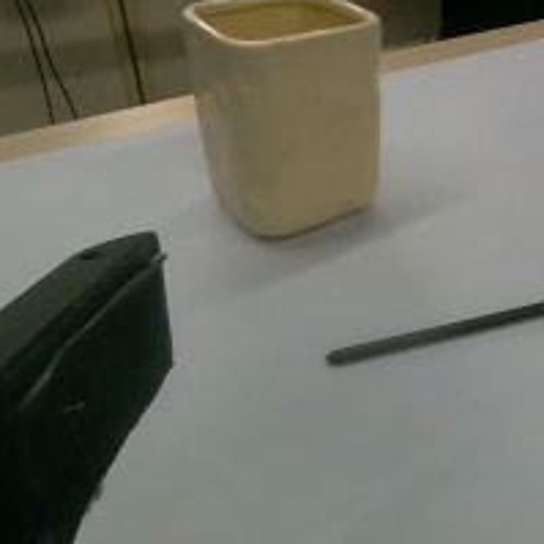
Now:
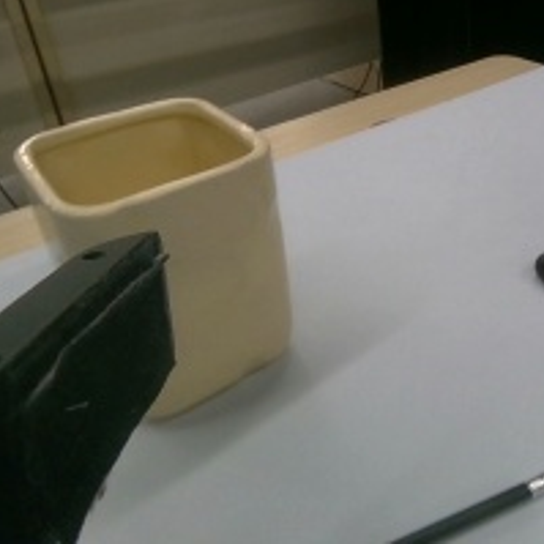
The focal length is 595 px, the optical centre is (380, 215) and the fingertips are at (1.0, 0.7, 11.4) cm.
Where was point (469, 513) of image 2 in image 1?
[521, 311]
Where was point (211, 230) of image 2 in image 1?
[333, 78]
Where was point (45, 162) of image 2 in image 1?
[209, 20]
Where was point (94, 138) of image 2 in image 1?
[236, 11]
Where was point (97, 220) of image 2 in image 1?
[255, 50]
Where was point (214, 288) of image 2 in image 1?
[328, 130]
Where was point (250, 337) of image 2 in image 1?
[347, 183]
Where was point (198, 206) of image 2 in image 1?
[327, 53]
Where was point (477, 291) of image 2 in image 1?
[530, 179]
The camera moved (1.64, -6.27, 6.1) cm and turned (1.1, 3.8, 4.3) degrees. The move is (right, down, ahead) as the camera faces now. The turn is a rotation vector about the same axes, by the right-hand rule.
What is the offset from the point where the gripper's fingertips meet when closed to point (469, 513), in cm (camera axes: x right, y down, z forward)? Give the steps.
Match in image 1: (521, 311)
Lens distortion: small
Corrected for the turn = (521, 311) rotated by (-1.1, -3.8, -4.3) degrees = (487, 312)
Disparity in y = 312 - 513 = -201 px
Pixels from centre = 312 - 215 = 97 px
Depth = (focal length * move down - pixels from centre * move ahead) / disparity = (595 * (-6.27) - 97 * 6.1) / (-201) = (-3730.65 - 591.7) / (-201) = -4322.35 / (-201) = 21.5 cm
Right of the camera = (x - centre x) * depth / focal length = (469 - 380) * 21.5 / 595 = 3.2 cm
Down from the camera = (y - centre y) * depth / focal length = (513 - 215) * 21.5 / 595 = 10.8 cm
From the fingertips = (right, down, depth) - fingertips = (3.2, 10.8, 21.5) - (1.0, 0.7, 11.4) = (2.2, 10.1, 10.1) cm
Is that point where the fingertips would close? no
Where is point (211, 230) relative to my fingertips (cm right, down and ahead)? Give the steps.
Match in image 1: (333, 78)
Lens distortion: small
Corrected for the turn = (333, 78) rotated by (-1.1, -3.8, -4.3) degrees = (284, 94)
Disparity in y = 94 - 230 = -136 px
Pixels from centre = 94 - 215 = -121 px
Depth = (focal length * move down - pixels from centre * move ahead) / disparity = (595 * (-6.27) - (-121) * 6.1) / (-136) = (-3730.65 - (-738.1)) / (-136) = -2992.55 / (-136) = 22.0 cm
Right of the camera = (x - centre x) * depth / focal length = (211 - 380) * 22.0 / 595 = -6.2 cm
Down from the camera = (y - centre y) * depth / focal length = (230 - 215) * 22.0 / 595 = 0.6 cm
From the fingertips = (right, down, depth) - fingertips = (-6.2, 0.6, 22.0) - (1.0, 0.7, 11.4) = (-7.2, -0.1, 10.6) cm
Is that point where the fingertips would close? no
